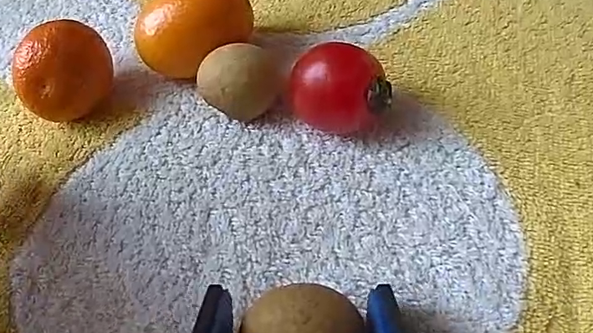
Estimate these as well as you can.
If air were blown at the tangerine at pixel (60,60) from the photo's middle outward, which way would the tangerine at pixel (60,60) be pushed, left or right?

left

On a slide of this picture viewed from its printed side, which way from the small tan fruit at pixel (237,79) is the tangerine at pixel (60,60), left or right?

left

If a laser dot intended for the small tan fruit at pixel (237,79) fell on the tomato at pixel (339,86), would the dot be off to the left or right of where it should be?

right

